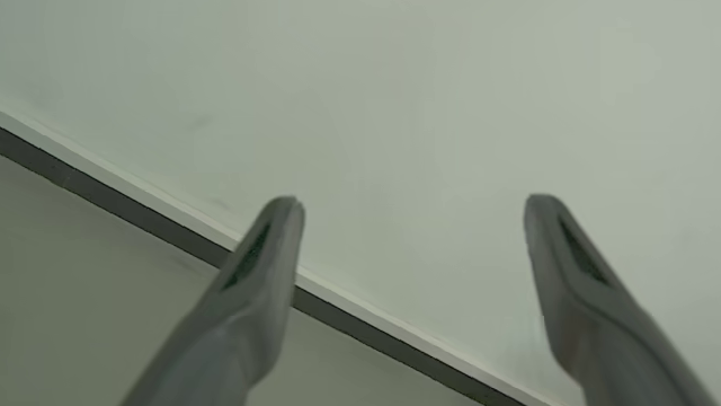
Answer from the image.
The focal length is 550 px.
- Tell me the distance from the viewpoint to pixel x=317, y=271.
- 81.0 centimeters
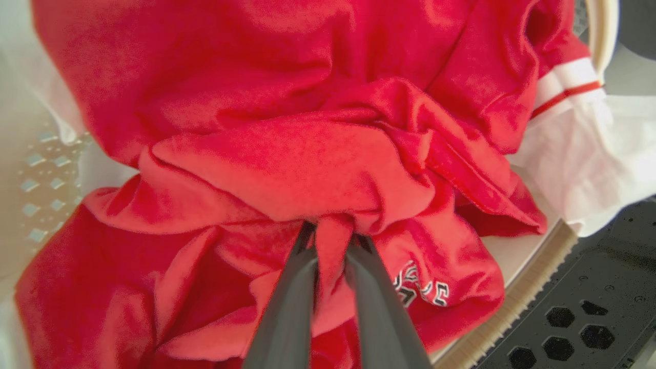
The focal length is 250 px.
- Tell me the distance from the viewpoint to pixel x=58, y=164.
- 13.9 centimeters
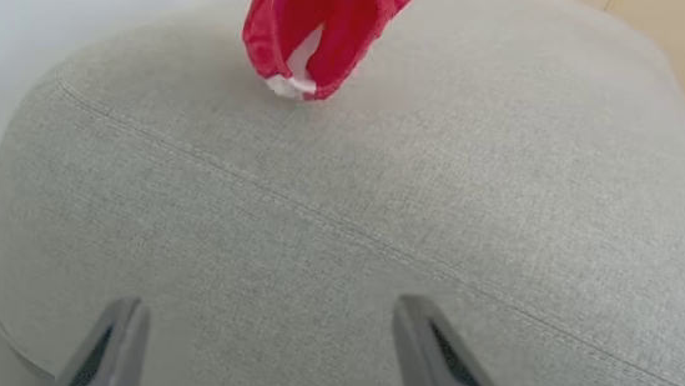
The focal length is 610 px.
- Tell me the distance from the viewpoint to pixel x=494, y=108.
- 48.4 centimeters
